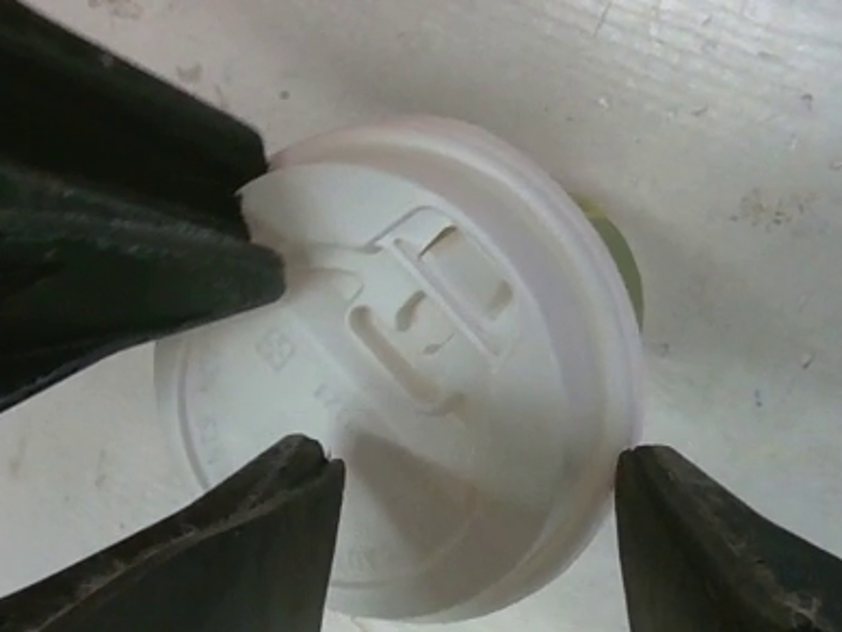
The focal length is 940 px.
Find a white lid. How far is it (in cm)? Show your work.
Pixel: (442, 353)
Endpoints: (242, 211), (592, 531)
Size in the image = √((592 − 242)² + (531 − 211)²) = 474 px
Actual size ≈ 7.7 cm
Depth = focal length × actual size ÷ size in the image = 940 × 7.7 ÷ 474 = 15.3 cm
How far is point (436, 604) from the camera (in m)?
0.159
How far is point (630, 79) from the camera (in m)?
0.249
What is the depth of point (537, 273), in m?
0.142
